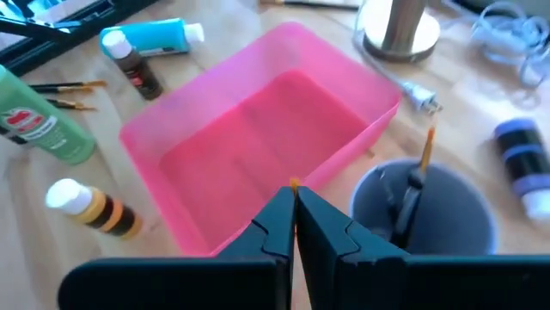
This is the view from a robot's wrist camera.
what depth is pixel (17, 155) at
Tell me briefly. The camera is separated from pixel (17, 155) by 40.5 cm.
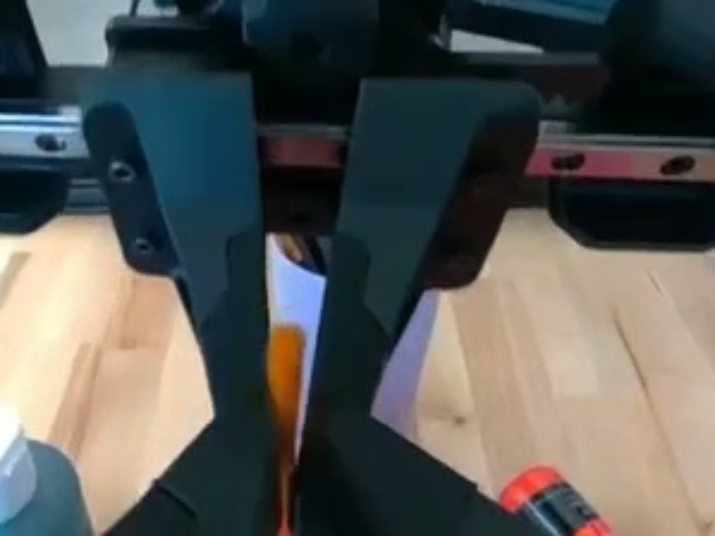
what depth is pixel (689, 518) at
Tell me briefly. The camera is separated from pixel (689, 518) by 38.7 cm.
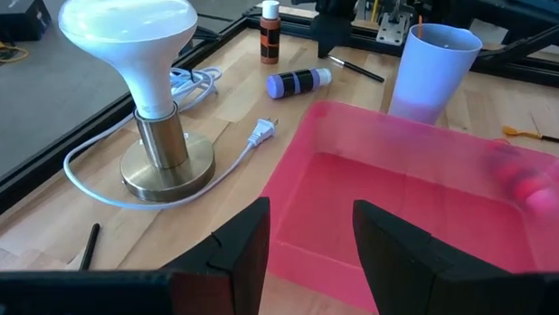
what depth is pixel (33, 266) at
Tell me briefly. The camera is separated from pixel (33, 266) by 24.4 cm.
